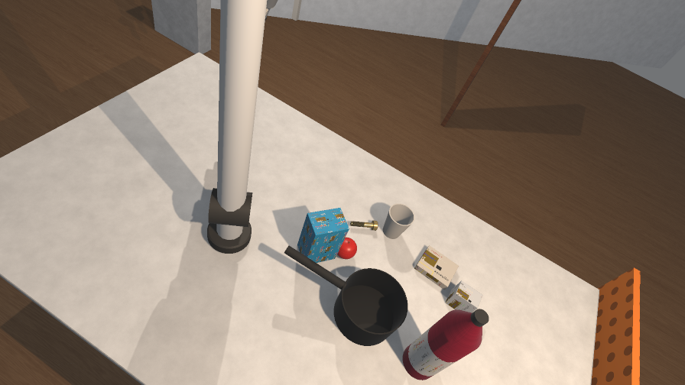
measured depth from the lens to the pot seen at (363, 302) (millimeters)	1062
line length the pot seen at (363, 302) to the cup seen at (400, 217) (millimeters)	295
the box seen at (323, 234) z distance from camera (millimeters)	979
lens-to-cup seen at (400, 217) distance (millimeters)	1221
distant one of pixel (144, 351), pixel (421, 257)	pixel (421, 257)
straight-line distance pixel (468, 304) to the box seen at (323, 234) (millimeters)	448
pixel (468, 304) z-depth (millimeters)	1077
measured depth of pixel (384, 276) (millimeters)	1038
